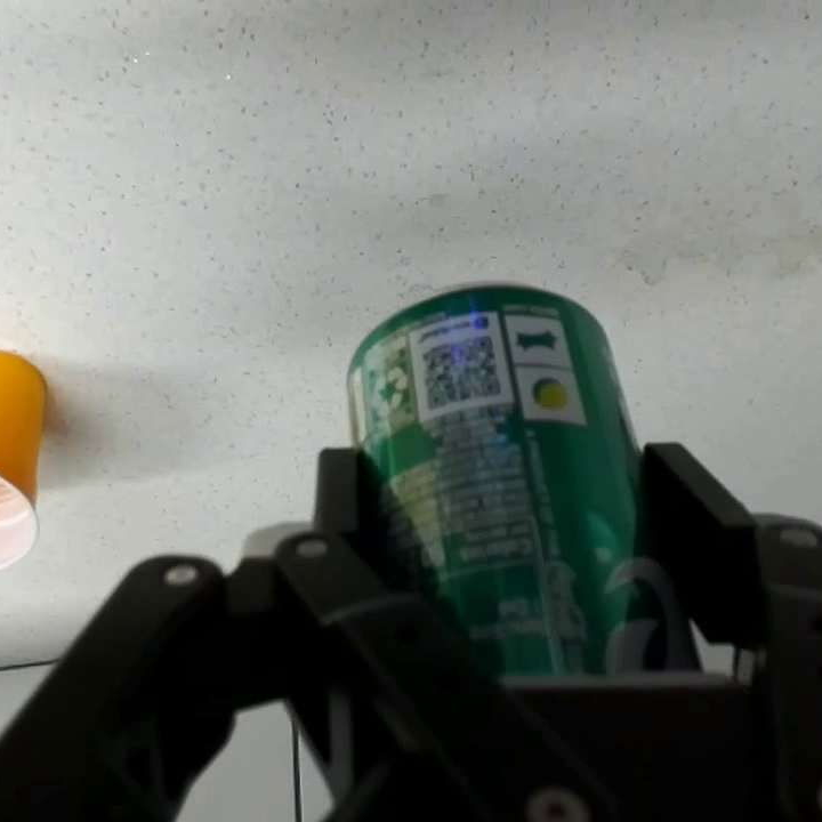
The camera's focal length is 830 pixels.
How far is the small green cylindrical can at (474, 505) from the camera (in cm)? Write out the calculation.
Real size ≈ 4.7 cm
Endpoints: (384, 531), (638, 460)
Apparent size = √((638 − 384)² + (531 − 460)²) = 264 px
Distance from the camera = focal length × real size / apparent size = 830 × 4.7 / 264 = 14.8 cm
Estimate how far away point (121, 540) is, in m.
0.641
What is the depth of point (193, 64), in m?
0.425
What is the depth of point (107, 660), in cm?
9.8
